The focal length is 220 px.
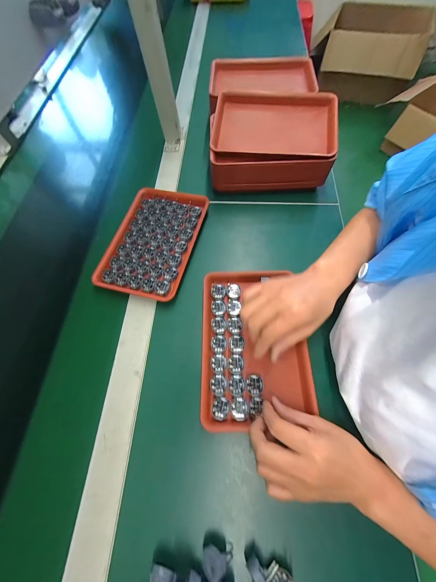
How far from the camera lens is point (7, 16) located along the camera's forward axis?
0.401 metres

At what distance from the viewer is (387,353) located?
231 millimetres

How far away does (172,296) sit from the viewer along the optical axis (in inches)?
14.77

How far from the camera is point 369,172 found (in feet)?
5.144

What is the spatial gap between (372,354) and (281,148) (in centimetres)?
47.3

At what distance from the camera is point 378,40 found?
143.9 cm

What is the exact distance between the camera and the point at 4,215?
0.701 metres

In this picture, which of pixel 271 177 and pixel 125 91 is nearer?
pixel 271 177

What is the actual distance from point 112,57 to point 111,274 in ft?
3.921

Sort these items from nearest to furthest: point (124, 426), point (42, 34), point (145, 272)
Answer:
point (42, 34) < point (124, 426) < point (145, 272)

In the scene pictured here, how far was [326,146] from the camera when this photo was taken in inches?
18.80

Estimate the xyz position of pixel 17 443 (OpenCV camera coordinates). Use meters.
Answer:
(-0.710, 0.538, 0.786)

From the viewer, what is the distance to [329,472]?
8.73 inches

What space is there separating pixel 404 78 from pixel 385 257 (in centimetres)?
220.3

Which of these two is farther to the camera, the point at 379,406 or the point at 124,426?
the point at 124,426

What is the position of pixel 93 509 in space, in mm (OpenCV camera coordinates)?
(-156, 273, 277)

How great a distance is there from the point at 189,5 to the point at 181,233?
117.8cm

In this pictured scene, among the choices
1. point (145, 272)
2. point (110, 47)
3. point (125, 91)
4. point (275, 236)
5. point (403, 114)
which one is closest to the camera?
point (145, 272)

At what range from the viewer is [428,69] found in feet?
5.399

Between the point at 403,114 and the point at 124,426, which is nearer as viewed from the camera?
the point at 124,426

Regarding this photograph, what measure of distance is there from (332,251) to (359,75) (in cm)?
199.6

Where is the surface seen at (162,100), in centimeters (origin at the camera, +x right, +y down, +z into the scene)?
(-12.2, -41.6, 48.7)

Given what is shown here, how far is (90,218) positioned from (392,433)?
1.157m
